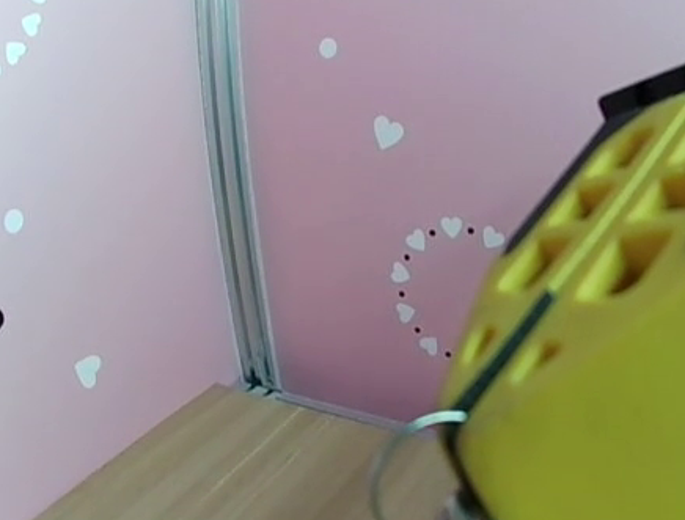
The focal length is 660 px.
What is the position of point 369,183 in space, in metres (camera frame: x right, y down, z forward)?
(0.029, -0.083, 0.714)

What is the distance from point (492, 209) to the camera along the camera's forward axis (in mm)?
640

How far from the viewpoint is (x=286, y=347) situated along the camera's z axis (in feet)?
2.83

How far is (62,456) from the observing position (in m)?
0.64

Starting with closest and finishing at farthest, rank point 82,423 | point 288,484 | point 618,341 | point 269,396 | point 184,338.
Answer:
point 618,341 → point 288,484 → point 82,423 → point 184,338 → point 269,396

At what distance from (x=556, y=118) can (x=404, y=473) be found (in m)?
0.36

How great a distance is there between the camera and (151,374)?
752 mm

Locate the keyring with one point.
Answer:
[373,486]

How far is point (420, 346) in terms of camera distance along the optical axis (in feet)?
2.42

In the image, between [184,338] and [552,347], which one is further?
[184,338]

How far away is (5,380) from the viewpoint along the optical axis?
0.58 m

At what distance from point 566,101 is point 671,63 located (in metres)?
0.11

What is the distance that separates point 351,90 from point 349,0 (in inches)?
3.92

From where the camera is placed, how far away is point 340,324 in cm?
79.8

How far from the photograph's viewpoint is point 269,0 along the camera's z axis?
0.72 meters

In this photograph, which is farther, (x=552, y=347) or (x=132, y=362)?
(x=132, y=362)

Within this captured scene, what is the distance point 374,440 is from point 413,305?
6.10 inches

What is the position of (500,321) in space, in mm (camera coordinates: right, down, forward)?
(19, 7, 79)
